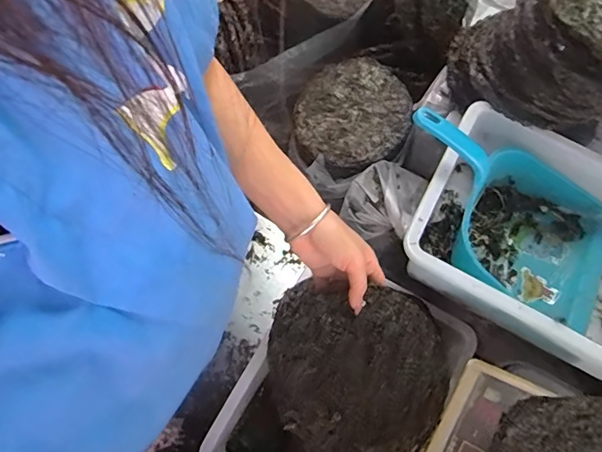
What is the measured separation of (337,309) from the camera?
52.5 cm

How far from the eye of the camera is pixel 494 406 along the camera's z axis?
572 millimetres

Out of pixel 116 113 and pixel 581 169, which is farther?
pixel 581 169

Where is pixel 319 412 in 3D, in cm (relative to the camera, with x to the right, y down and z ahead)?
(2.0, 20.9, 52.9)

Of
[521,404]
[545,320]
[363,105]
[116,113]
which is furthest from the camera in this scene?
[363,105]

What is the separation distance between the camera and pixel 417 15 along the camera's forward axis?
791 millimetres

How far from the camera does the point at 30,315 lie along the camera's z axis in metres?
0.239

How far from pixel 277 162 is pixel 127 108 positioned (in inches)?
8.93

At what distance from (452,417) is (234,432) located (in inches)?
12.95

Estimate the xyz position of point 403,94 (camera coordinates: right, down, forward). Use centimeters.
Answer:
(17.8, -22.8, 81.4)

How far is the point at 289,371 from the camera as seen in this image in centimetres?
53.2

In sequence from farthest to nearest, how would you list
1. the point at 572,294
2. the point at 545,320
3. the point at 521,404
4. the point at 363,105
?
the point at 363,105 > the point at 572,294 > the point at 545,320 > the point at 521,404

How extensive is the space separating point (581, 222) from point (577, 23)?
0.988 feet

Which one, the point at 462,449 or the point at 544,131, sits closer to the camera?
the point at 462,449

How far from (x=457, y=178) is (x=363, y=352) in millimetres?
349

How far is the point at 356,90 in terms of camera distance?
32.53 inches

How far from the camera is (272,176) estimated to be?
474 millimetres

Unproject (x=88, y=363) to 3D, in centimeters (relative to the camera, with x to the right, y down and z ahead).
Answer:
(-12.5, 8.1, 27.7)

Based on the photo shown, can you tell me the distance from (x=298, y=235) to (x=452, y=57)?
45.4 cm

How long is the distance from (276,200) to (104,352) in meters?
0.240

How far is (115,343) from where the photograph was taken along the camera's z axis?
287 millimetres

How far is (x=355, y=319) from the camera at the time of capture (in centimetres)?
52.2

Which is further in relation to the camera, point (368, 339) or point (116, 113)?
point (368, 339)
